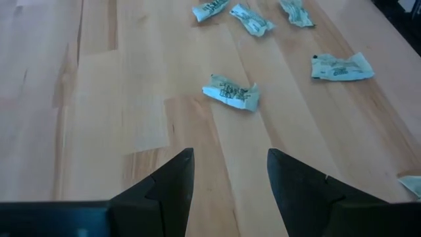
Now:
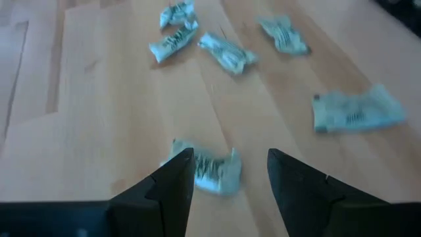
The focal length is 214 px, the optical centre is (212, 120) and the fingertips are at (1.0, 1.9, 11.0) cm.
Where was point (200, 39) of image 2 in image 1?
[232, 9]
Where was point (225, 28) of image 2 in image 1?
[251, 2]
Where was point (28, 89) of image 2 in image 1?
[91, 31]
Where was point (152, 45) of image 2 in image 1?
[195, 7]
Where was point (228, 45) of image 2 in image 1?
[254, 15]
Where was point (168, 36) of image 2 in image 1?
[207, 3]
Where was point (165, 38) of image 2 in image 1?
[204, 4]
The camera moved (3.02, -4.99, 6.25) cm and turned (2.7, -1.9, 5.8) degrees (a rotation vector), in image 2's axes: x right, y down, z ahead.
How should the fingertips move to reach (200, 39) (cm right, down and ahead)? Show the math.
Same point in image 1: (232, 9)
Lens distortion: small
Without the rotation = (232, 9) rotated by (-2.7, 1.9, -5.8) degrees = (228, 19)
Parallax in x = 228 - 200 = 28 px
Pixels from centre = 228 - 212 = 16 px
Depth = (focal length * move right - pixels from centre * move ahead) / parallax = (214 * 3.02 - 16 * 6.25) / 28 = (646.28 - 100) / 28 = 546.28 / 28 = 19.5 cm
Right of the camera = (x - centre x) * depth / focal length = (200 - 212) * 19.5 / 214 = -1.1 cm
Down from the camera = (y - centre y) * depth / focal length = (39 - 120) * 19.5 / 214 = -7.4 cm
From the fingertips = (right, down, depth) - fingertips = (-1.1, -7.4, 19.5) - (1.0, 1.9, 11.0) = (-2.1, -9.3, 8.5) cm
Is that point where the fingertips would close? no
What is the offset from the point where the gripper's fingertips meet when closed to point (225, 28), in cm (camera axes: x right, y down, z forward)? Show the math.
Same point in image 1: (251, 2)
Lens distortion: small
Without the rotation = (251, 2) rotated by (-2.7, 1.9, -5.8) degrees = (246, 11)
Parallax in x = 246 - 225 = 21 px
Pixels from centre = 246 - 212 = 34 px
Depth = (focal length * move right - pixels from centre * move ahead) / parallax = (214 * 3.02 - 34 * 6.25) / 21 = (646.28 - 212.5) / 21 = 433.78 / 21 = 20.7 cm
Right of the camera = (x - centre x) * depth / focal length = (225 - 212) * 20.7 / 214 = 1.3 cm
Down from the camera = (y - centre y) * depth / focal length = (28 - 120) * 20.7 / 214 = -8.9 cm
From the fingertips = (right, down, depth) - fingertips = (1.3, -8.9, 20.7) - (1.0, 1.9, 11.0) = (0.3, -10.8, 9.7) cm
Is that point where the fingertips would close? no
